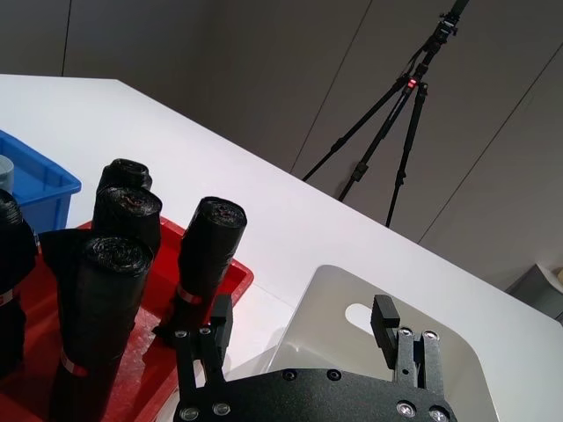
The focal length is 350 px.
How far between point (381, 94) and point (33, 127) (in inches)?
66.16

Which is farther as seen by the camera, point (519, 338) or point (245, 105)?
point (245, 105)

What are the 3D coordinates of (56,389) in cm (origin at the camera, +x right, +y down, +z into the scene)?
(-16.3, 12.7, 24.7)

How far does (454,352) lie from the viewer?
38.3cm

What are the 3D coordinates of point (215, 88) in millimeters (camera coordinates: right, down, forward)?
(-427, -788, 2174)

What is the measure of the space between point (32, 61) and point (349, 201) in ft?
5.599

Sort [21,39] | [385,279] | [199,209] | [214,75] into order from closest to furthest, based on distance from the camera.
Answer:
[199,209] → [385,279] → [21,39] → [214,75]

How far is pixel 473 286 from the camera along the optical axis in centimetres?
82.5

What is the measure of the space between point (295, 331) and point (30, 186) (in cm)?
36.8

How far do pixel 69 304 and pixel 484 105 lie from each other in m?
1.973

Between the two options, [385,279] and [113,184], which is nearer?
[113,184]

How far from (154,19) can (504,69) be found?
68.51 inches

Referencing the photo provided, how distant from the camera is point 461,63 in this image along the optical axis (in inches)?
65.77

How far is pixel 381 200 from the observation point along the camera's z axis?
81.40 inches

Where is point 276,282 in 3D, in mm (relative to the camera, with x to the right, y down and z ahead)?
(-10, 108, 538)

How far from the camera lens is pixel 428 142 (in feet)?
6.111

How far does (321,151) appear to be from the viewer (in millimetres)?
2103

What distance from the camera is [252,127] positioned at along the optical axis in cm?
218.6

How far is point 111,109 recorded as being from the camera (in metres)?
0.803

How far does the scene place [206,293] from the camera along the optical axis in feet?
1.057

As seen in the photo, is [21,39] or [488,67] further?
[488,67]

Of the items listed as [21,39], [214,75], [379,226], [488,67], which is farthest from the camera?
[214,75]

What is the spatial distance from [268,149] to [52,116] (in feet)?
5.207
